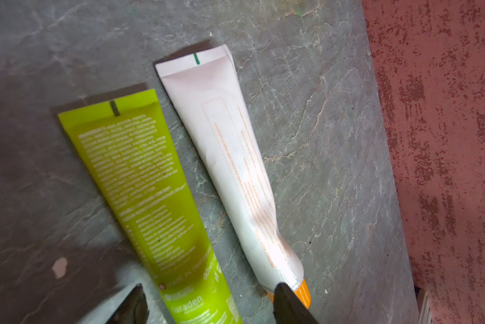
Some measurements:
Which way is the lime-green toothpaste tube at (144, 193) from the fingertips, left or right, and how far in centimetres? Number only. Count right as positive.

-2.9

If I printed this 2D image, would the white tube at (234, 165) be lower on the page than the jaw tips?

no

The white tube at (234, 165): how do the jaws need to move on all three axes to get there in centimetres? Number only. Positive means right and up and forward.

[+1.4, +3.2, +5.4]

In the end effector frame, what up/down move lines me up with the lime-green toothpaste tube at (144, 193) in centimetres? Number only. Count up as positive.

+3.6

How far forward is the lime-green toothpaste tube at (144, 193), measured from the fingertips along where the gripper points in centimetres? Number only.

2.0

